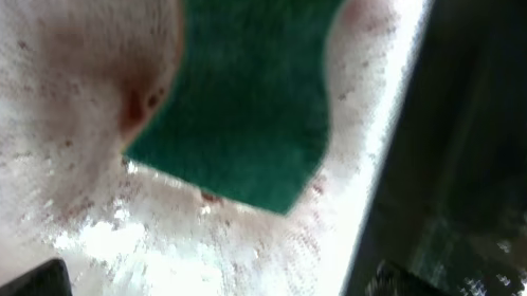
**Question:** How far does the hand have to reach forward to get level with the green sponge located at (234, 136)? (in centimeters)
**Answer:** 4.0 centimeters

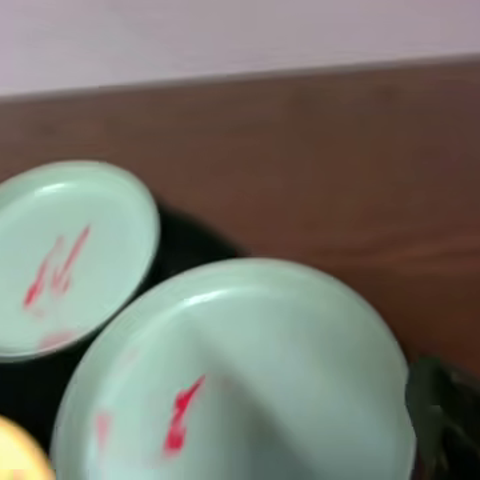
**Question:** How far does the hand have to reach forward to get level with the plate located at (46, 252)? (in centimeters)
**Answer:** 24.2 centimeters

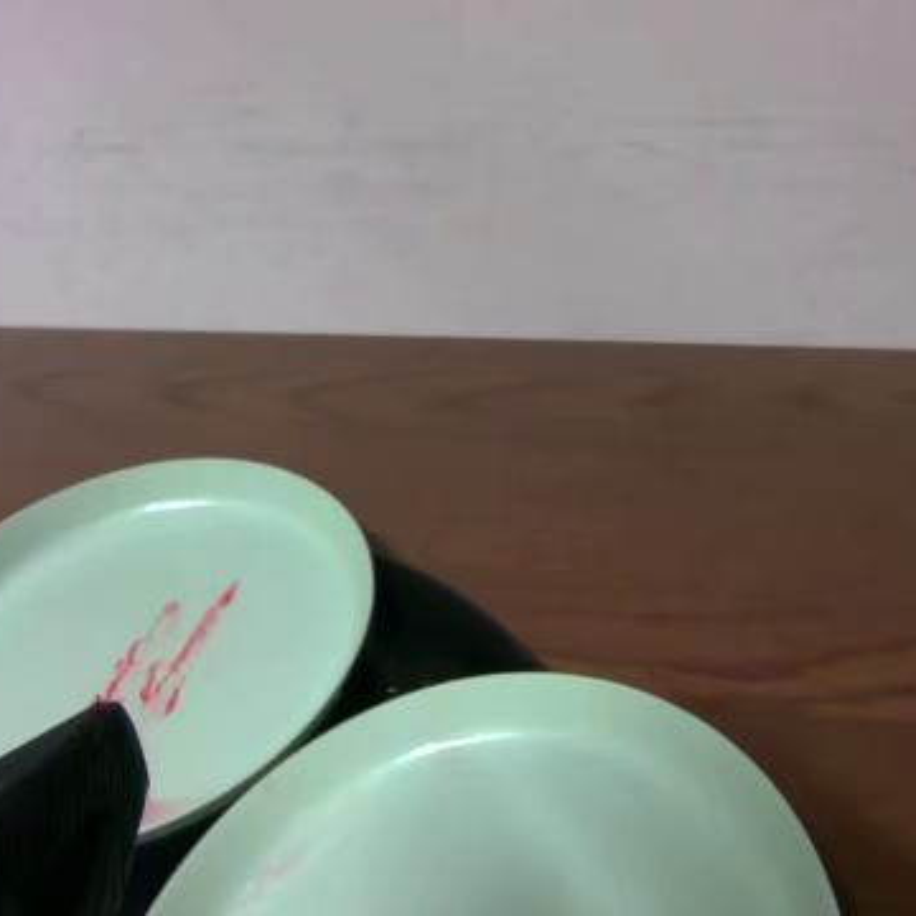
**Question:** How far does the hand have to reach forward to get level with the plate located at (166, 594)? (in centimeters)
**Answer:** 21.5 centimeters

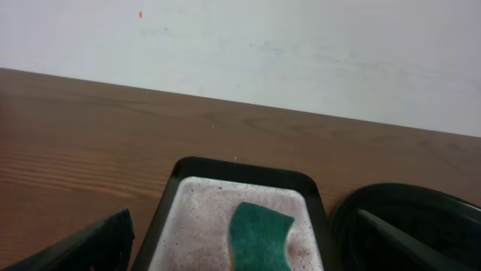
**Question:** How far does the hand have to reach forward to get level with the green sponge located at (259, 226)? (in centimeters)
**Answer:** 11.9 centimeters

